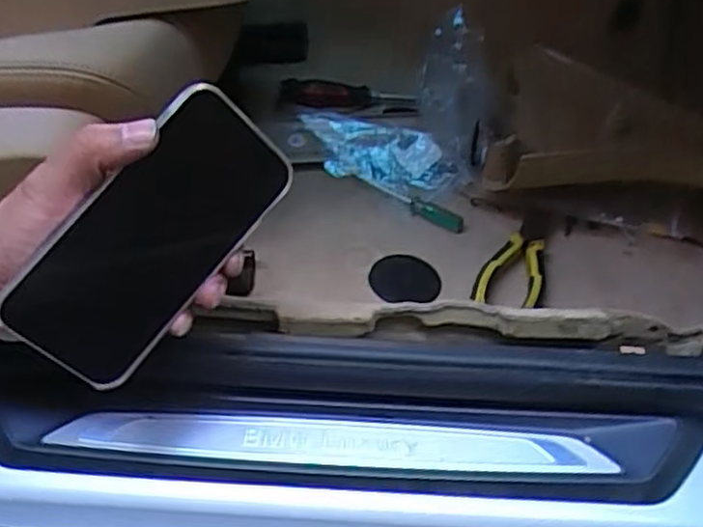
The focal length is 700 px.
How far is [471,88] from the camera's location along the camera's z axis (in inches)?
29.40

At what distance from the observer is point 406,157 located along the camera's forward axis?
28.31 inches

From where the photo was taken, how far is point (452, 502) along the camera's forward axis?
399mm

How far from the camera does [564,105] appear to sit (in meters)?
0.800

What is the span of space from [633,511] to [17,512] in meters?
0.356

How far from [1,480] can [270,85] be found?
60.7 centimetres

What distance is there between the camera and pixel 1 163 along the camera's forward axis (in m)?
0.497

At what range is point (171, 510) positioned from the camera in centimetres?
40.5

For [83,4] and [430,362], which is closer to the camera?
[430,362]

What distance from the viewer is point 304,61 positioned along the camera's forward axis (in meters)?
0.951

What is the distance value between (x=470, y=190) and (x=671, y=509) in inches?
15.00

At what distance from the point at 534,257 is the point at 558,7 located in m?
0.578

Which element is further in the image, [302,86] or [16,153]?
[302,86]

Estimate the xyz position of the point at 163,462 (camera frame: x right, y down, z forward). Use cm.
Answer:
(-10.8, 11.5, 40.9)

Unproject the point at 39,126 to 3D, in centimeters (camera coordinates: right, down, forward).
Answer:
(-21.8, -9.5, 49.1)

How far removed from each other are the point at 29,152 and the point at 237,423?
241 millimetres

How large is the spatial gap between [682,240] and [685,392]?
0.297 metres

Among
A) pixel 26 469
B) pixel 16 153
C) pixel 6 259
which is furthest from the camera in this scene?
pixel 16 153

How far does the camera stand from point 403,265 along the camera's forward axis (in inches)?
24.99

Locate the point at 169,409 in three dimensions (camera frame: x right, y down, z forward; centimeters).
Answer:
(-11.0, 8.9, 42.8)

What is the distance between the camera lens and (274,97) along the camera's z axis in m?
0.865

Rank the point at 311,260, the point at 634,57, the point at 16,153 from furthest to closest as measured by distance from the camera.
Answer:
the point at 634,57, the point at 311,260, the point at 16,153

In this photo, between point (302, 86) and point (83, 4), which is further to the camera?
point (302, 86)
